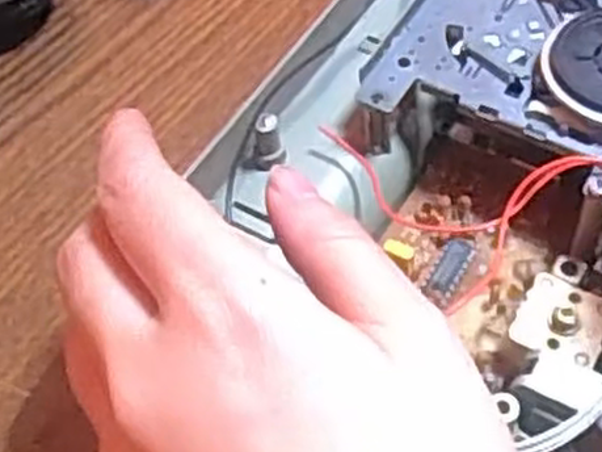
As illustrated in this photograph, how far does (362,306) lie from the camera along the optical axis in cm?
19.0

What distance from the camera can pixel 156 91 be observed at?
33.7cm

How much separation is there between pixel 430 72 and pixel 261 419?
4.88 inches

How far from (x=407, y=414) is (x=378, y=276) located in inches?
1.19

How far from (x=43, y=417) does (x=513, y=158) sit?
0.465 feet

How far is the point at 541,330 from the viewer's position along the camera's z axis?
23.3cm

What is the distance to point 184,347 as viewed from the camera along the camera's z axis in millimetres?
172

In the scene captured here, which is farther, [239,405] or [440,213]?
[440,213]

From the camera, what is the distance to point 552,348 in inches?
9.11

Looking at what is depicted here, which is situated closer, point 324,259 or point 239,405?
point 239,405

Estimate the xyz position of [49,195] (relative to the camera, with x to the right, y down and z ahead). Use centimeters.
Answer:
(-7.8, -1.0, 31.2)

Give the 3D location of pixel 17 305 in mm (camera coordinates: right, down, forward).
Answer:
(-80, 22, 289)

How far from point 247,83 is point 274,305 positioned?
0.172m

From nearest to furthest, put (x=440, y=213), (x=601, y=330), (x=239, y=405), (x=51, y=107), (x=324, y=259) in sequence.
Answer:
(x=239, y=405), (x=324, y=259), (x=601, y=330), (x=440, y=213), (x=51, y=107)

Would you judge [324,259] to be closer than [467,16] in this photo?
Yes

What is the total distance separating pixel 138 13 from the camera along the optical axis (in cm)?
35.8

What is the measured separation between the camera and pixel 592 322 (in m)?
0.233

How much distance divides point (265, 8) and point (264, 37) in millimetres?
14

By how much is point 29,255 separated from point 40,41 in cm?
9.3

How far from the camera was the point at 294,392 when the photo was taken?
169 mm

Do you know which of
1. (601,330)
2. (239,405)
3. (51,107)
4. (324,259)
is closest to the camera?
(239,405)

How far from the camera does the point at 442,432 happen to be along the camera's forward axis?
17.7 cm

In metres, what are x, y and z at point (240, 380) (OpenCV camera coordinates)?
(-0.010, 0.026, 0.169)
